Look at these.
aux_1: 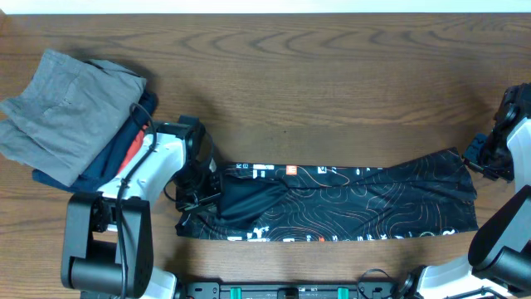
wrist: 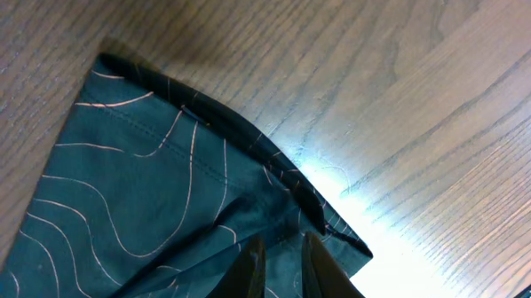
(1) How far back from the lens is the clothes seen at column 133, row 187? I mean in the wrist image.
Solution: approx. 0.158 metres
